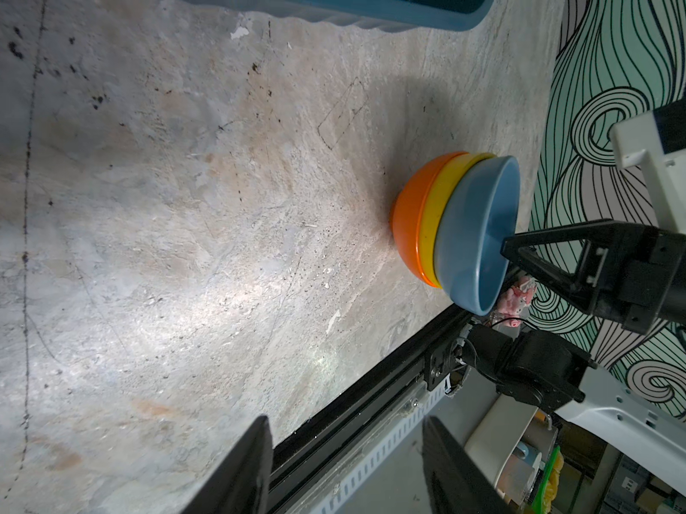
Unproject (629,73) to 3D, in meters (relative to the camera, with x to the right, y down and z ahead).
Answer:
(0.456, -0.273, 0.462)

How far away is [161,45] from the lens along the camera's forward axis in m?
0.14

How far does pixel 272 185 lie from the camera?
0.20 metres

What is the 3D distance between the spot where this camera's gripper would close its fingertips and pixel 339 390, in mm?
212

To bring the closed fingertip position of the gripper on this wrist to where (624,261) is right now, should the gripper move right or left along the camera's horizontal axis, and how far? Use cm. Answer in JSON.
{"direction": "right", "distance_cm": 19.8}

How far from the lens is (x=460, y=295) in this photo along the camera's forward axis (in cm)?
21.3

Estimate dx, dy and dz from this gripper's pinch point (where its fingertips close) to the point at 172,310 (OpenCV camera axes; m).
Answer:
(-0.102, -0.023, 0.079)

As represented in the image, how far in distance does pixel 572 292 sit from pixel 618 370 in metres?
0.56

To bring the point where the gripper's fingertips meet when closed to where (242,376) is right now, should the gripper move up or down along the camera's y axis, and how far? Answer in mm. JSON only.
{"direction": "down", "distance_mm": 30}

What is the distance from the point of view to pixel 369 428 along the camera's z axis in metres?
0.34

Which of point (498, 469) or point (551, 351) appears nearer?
point (551, 351)

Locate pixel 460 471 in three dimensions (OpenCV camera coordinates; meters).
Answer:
(0.028, 0.048, 0.067)

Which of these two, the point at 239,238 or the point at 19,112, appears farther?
the point at 239,238

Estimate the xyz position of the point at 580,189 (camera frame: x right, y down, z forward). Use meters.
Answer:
(0.452, -0.120, 0.546)

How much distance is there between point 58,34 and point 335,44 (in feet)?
0.48

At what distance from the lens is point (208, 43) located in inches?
6.13

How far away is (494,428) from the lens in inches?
23.69

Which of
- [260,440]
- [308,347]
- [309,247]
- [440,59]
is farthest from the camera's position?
[440,59]

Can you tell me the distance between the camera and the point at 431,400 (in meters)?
0.44

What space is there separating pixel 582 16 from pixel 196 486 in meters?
0.78

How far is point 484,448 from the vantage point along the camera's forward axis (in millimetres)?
579

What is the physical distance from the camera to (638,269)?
19.3cm

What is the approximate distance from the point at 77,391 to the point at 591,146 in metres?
0.74

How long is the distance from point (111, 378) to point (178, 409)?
0.05m

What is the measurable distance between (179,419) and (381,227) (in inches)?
8.36

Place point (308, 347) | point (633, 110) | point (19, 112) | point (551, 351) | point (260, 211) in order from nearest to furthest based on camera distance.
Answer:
point (19, 112), point (260, 211), point (308, 347), point (551, 351), point (633, 110)
